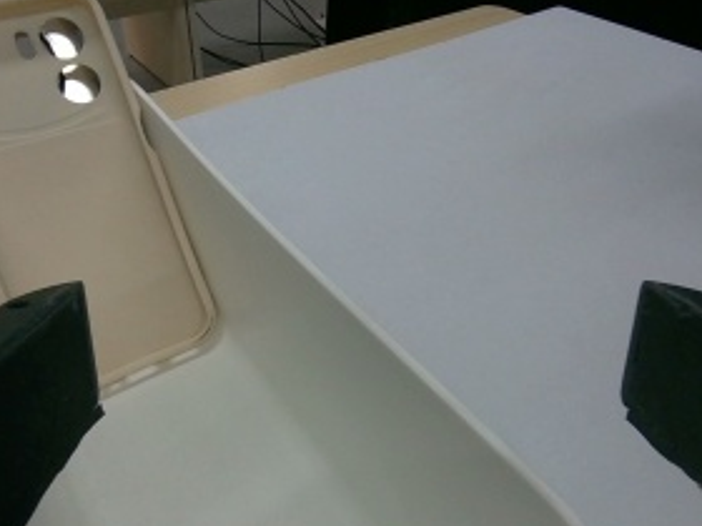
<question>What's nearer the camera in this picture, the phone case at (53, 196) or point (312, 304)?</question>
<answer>point (312, 304)</answer>
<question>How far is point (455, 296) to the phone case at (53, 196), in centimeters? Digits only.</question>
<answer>20.1</answer>
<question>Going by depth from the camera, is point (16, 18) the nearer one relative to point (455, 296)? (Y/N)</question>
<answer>Y</answer>
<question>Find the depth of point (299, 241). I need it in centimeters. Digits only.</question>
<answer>31.7</answer>
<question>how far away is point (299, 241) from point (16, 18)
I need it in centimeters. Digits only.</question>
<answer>17.4</answer>
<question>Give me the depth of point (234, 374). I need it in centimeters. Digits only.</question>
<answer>24.3</answer>
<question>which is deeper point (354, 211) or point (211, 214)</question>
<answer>point (354, 211)</answer>
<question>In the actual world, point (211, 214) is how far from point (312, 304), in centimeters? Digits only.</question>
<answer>6.9</answer>
